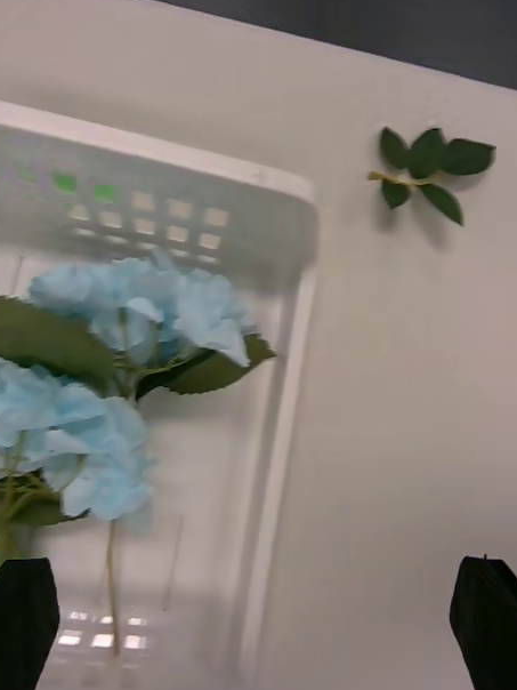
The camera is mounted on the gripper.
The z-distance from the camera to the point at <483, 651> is 9cm.
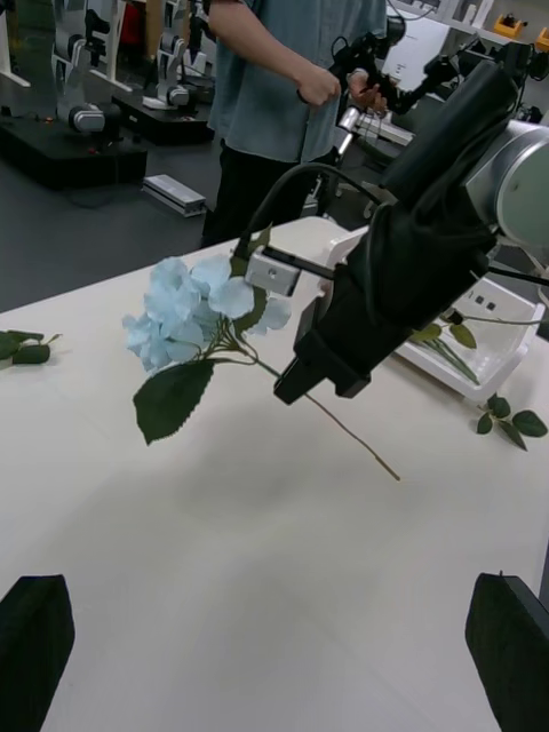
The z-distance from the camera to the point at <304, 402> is 64cm.
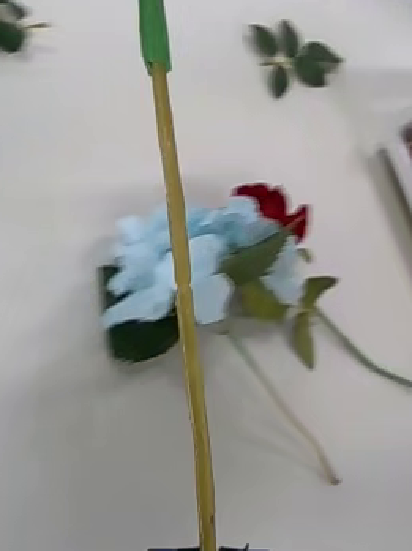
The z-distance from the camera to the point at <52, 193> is 51cm.
